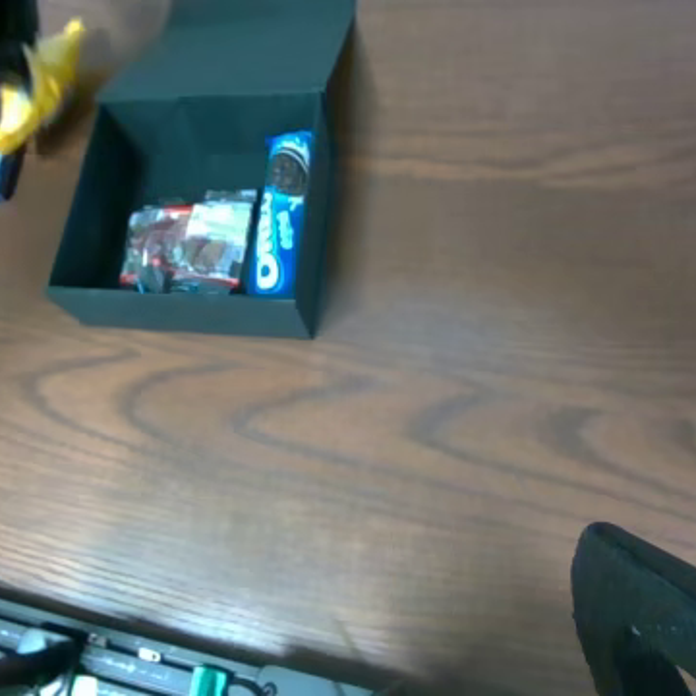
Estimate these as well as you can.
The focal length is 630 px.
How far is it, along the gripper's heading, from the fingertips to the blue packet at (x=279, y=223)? 0.415 m
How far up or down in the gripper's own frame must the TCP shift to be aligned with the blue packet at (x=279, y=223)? 0.046 m down
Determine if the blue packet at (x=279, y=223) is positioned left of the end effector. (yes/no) no
